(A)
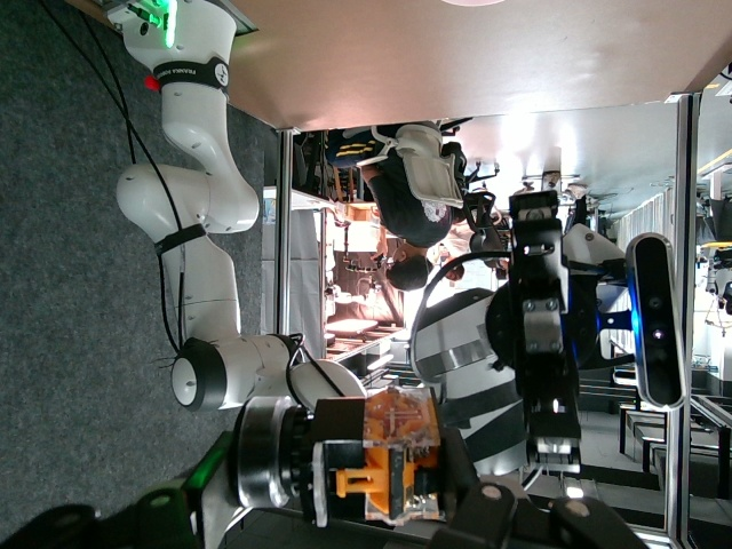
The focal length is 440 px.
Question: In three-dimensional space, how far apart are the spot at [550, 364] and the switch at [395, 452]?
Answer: They're about 14.9 cm apart.

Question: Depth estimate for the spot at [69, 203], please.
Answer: Estimated at 84.3 cm.

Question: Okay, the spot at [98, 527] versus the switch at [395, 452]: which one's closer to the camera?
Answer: Going with the spot at [98, 527].

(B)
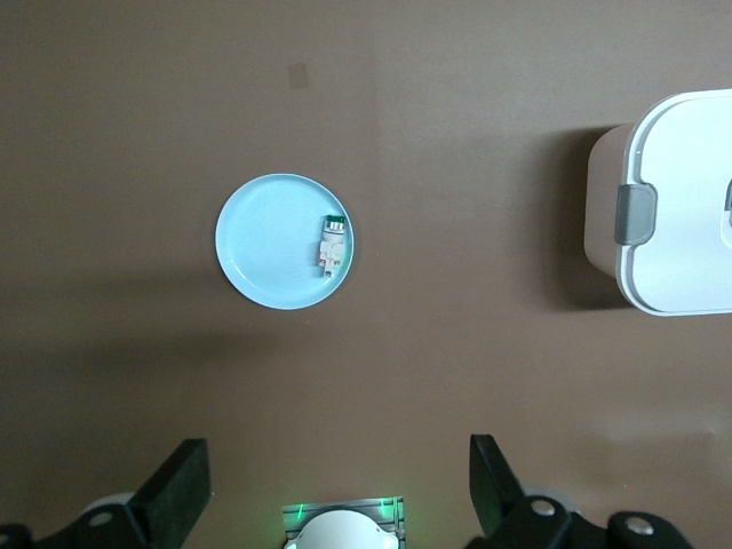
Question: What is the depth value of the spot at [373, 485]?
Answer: Depth: 70.9 cm.

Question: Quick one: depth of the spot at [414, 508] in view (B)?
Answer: It's 72.2 cm away.

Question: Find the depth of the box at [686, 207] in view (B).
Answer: Roughly 46.4 cm from the viewpoint.

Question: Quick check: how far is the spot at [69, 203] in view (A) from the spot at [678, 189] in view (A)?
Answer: Around 146.7 cm, point to point.

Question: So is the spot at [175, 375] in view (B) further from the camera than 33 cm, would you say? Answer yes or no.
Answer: Yes

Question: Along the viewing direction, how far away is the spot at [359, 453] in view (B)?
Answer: Close to 69.3 cm.

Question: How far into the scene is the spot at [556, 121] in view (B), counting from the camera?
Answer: Looks like 58.6 cm.

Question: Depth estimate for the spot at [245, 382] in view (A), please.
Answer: It's about 64.7 cm away.

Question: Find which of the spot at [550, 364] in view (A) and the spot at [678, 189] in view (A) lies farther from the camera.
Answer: It would be the spot at [678, 189] in view (A).

